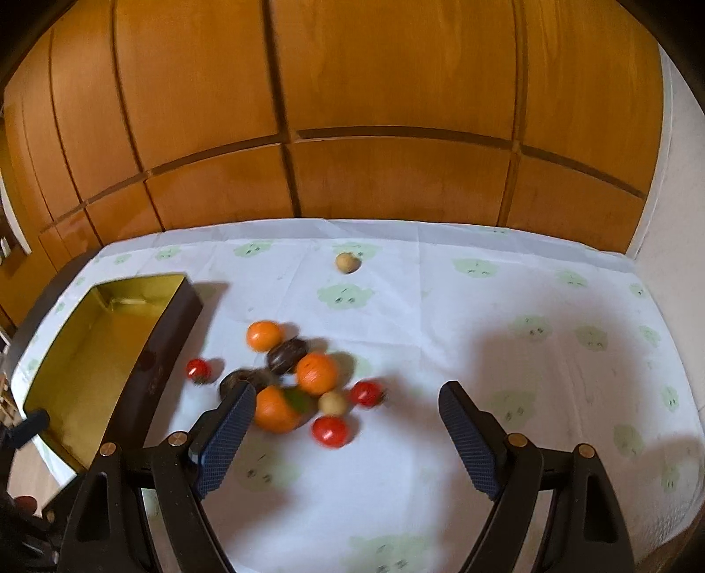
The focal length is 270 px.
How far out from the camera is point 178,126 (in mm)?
366

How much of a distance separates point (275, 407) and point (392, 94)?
0.433 metres

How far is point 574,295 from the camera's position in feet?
1.004

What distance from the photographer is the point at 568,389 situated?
0.213 metres

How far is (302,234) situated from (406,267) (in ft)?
0.608

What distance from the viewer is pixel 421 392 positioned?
0.783ft

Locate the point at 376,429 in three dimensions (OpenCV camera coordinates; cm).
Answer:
(2.5, 10.4, 21.7)

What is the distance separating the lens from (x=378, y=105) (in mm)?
328

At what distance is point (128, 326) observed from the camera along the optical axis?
0.317m

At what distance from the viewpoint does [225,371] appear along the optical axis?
0.863 ft

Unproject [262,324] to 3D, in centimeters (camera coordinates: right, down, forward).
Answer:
(-8.7, 1.7, 27.0)

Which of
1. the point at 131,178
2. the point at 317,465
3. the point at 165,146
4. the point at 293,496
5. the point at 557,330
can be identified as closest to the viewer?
the point at 293,496

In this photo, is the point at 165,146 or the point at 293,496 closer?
the point at 293,496

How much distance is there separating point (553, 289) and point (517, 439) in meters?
0.364

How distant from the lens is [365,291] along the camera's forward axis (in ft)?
1.109

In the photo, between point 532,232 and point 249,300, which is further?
point 532,232

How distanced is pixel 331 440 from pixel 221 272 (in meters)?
0.306
